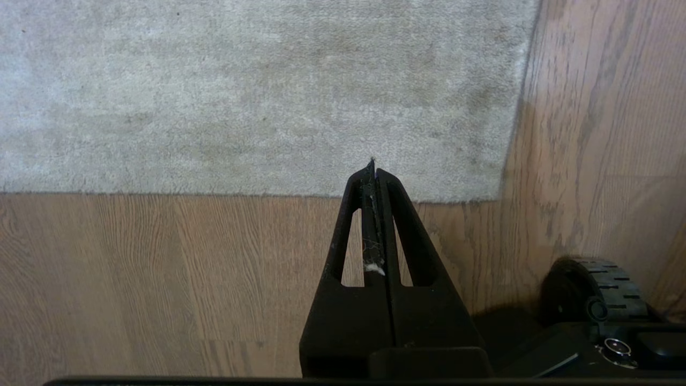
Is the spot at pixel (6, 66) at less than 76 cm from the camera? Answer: Yes
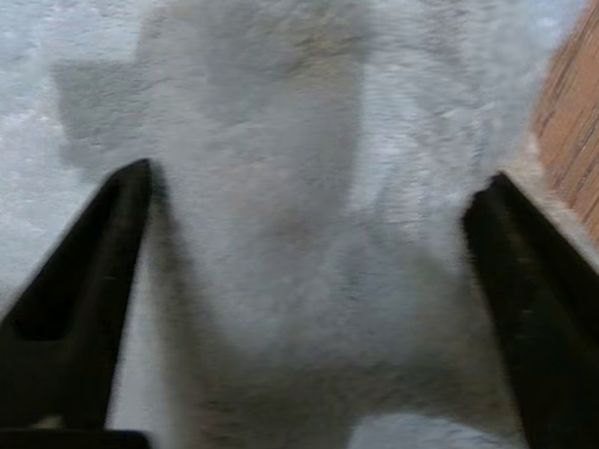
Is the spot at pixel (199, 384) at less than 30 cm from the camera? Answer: Yes
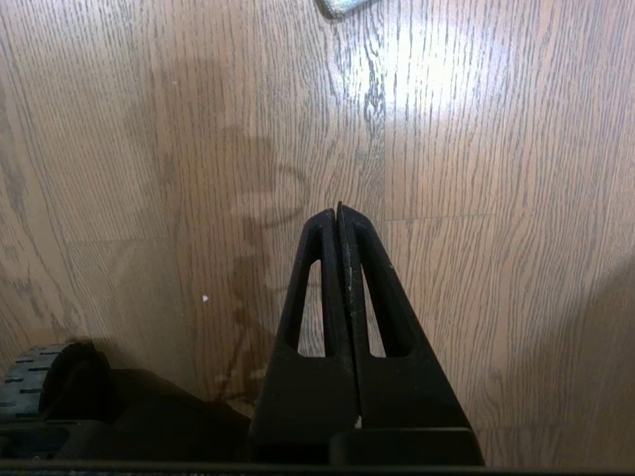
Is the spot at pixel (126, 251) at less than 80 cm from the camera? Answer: Yes
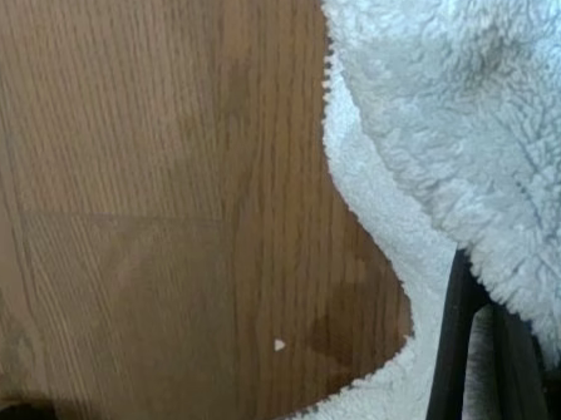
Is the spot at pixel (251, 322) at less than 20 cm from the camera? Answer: No
